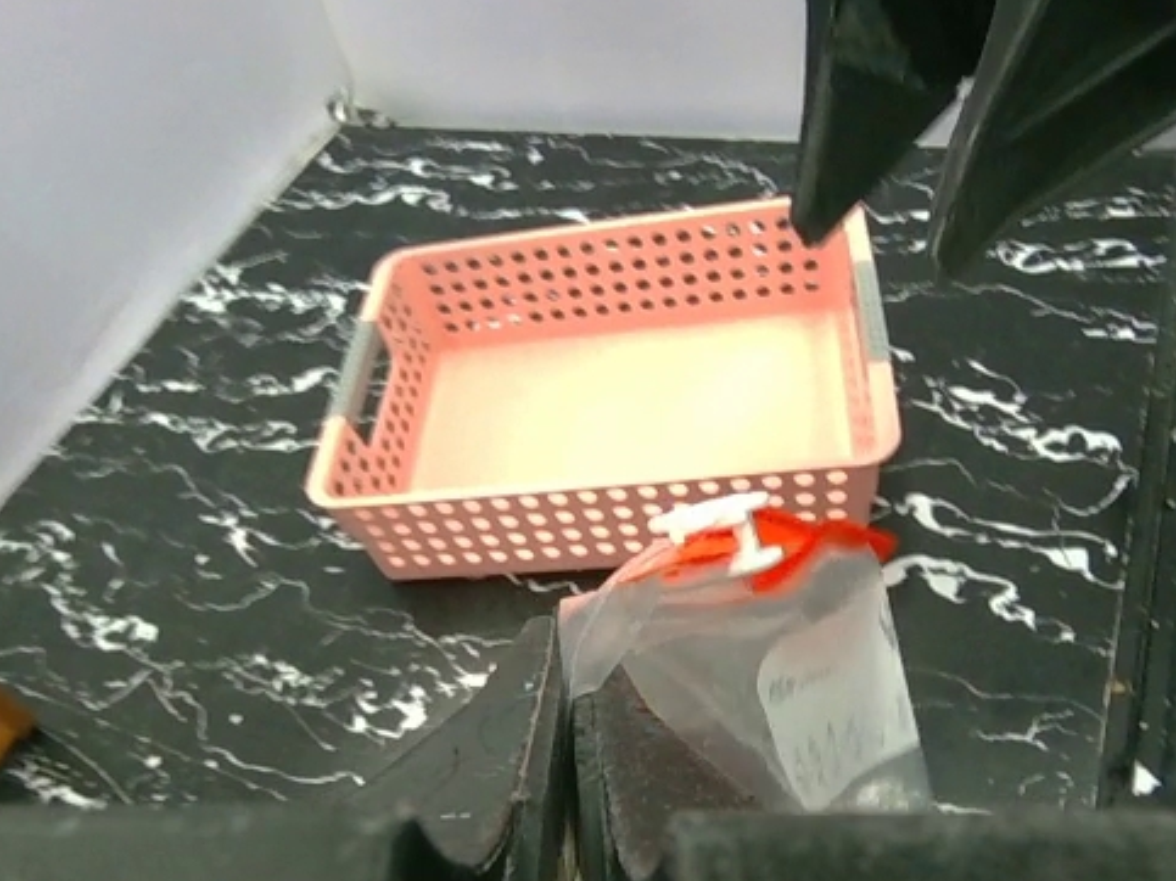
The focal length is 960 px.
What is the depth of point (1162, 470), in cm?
48.9
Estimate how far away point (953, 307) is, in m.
0.592
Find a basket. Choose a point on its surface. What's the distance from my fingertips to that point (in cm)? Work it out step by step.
Where the fingertips would meet: pixel (567, 651), depth ≈ 14.9 cm
Basket: pixel (588, 378), depth ≈ 61.5 cm
Forward = object depth − fingertip depth = 61.5 − 14.9 = 46.6 cm
Right of the fingertips ≈ 0.8 cm
Down from the fingertips ≈ -11.6 cm
Distance = √(forward² + right² + down²) = √(46.6² + 0.8² + (-11.6)²) = 48.0 cm
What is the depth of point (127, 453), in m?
0.675
